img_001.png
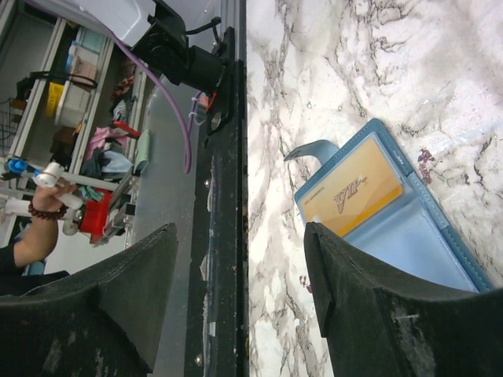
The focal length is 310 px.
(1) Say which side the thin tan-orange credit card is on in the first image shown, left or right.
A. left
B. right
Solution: B
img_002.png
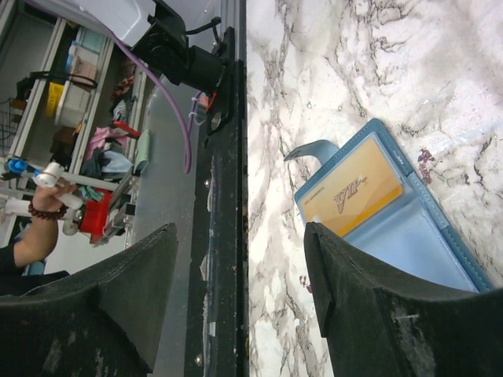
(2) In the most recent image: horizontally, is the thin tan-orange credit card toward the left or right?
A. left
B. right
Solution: B
